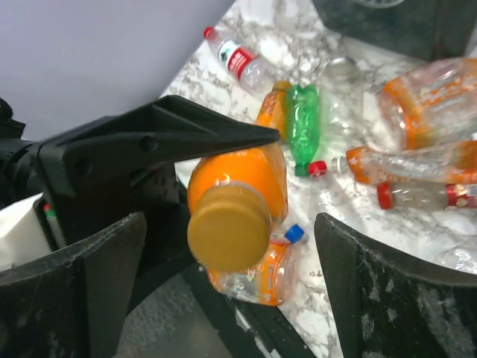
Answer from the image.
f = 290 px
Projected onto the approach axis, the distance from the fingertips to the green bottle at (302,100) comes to 350mm.
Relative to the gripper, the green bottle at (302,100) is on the right.
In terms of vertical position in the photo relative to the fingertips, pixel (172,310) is further down.
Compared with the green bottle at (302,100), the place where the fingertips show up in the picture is lower.
